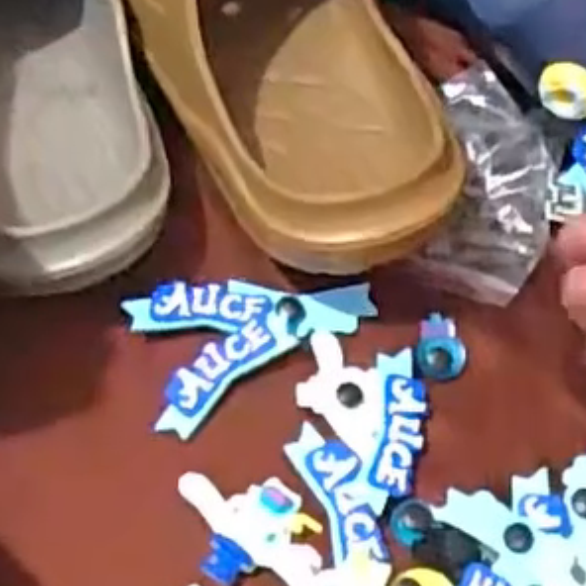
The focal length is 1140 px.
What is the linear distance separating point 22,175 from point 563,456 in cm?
25.3

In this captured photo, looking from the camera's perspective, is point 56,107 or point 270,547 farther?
point 56,107

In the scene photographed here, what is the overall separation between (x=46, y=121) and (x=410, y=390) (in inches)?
7.86

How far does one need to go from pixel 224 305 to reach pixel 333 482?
3.40 inches

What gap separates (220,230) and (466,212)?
0.352 ft

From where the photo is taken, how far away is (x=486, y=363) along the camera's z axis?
0.458 meters

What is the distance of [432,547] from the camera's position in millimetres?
415

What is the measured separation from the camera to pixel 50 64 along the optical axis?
523mm

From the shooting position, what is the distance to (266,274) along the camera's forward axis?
1.616 feet

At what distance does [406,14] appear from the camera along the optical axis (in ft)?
1.780

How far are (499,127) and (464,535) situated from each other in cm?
19.0

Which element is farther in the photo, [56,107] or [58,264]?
[56,107]

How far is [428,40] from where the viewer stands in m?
0.540

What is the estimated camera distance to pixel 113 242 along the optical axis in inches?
18.13

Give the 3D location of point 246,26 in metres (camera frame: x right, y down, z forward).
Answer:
(-0.021, -0.123, 0.525)

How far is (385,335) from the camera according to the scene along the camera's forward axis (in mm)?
464

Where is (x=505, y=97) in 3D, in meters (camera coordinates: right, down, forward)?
(0.097, -0.089, 0.511)

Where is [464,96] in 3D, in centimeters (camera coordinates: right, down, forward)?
(7.8, -9.0, 51.5)

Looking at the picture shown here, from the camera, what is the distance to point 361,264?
446 mm

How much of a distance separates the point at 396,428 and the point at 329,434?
0.026 meters
